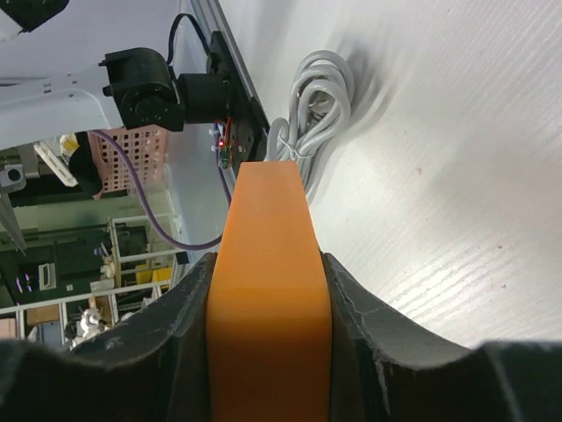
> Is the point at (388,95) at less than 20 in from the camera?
yep
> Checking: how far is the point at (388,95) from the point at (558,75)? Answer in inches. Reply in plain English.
approx 4.6 in
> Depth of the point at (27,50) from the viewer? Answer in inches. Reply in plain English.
It's roughly 29.5 in from the lens.
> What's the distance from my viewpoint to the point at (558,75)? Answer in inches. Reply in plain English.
About 7.5 in.
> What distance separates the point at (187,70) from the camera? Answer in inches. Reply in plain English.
Maybe 30.2 in.
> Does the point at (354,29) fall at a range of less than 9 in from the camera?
nope
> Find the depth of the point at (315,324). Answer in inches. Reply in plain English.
4.0 in from the camera.
